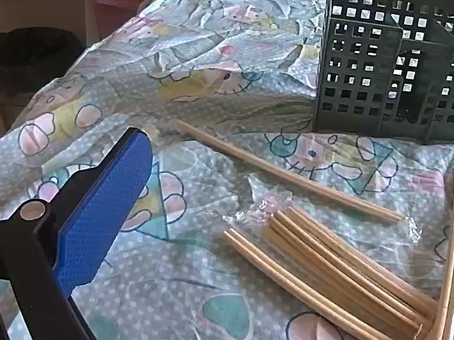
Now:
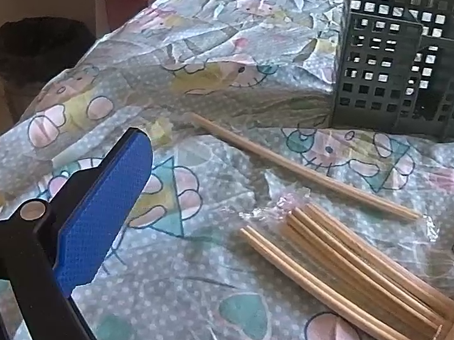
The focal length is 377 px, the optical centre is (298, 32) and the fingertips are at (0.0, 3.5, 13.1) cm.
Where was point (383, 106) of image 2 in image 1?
[365, 109]
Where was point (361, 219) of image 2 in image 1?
[343, 222]
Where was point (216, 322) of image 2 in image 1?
[199, 322]
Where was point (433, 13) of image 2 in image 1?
[415, 17]
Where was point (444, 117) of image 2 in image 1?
[427, 119]
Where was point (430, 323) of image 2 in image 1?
[411, 323]
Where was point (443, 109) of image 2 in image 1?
[425, 111]
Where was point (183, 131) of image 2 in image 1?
[169, 137]
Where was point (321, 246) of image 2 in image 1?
[303, 248]
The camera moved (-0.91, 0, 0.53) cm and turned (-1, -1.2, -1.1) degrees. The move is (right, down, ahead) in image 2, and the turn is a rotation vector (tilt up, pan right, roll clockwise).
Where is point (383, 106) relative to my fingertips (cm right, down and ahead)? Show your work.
In image 1: (365, 109)
Lens distortion: too large to triangulate
Depth ≈ 31.8 cm
Right of the camera ≈ 7.4 cm
Down from the camera ≈ 6.4 cm
Offset = (right, down, depth) − fingertips = (7.4, 6.4, 31.8) − (0.0, 3.5, 13.1) = (7.4, 2.9, 18.7) cm
Between the fingers? no
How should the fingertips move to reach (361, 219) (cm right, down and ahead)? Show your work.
In image 1: (343, 222)
Lens distortion: too large to triangulate
Depth ≈ 22.4 cm
Right of the camera ≈ 4.1 cm
Down from the camera ≈ 12.4 cm
Offset = (right, down, depth) − fingertips = (4.1, 12.4, 22.4) − (0.0, 3.5, 13.1) = (4.1, 8.9, 9.3) cm
Between the fingers? no
